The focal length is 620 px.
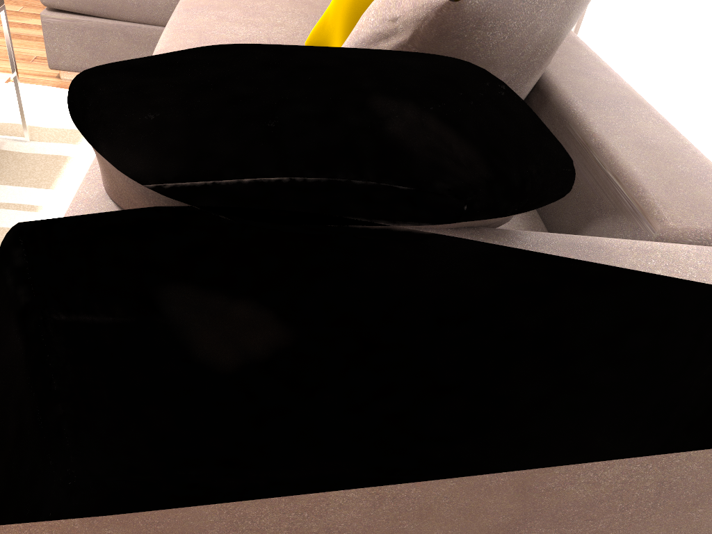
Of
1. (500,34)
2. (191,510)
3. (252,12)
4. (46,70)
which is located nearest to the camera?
(191,510)

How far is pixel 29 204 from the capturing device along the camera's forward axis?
79.7 inches

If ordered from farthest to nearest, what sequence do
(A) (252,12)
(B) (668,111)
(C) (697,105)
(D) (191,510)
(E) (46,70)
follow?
(E) (46,70)
(A) (252,12)
(B) (668,111)
(C) (697,105)
(D) (191,510)

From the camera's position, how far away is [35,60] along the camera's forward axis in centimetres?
292

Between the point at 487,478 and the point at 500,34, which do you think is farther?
the point at 500,34

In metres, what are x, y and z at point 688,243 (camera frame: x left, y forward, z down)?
(-0.53, 0.99, -0.04)

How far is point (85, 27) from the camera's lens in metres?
2.64

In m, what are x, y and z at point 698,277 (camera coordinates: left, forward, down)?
(-0.49, 0.88, 0.01)

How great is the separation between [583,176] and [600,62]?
561 millimetres

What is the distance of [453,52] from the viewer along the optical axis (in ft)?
3.42

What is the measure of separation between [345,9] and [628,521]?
132 cm

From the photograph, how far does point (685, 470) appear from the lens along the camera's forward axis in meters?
0.90

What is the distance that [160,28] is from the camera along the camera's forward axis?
105 inches

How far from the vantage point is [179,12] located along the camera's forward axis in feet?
6.80

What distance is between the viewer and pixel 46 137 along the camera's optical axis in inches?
93.2

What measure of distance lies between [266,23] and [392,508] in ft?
5.44

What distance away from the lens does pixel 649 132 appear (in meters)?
1.29

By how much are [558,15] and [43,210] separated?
1665 millimetres

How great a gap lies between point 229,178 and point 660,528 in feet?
3.25

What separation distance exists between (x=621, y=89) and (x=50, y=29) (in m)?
2.34

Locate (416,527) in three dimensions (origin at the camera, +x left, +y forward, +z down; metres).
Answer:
(-0.09, 0.94, 0.40)

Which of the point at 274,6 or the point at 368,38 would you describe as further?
the point at 274,6

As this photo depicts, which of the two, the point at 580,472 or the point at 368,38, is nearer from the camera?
the point at 580,472
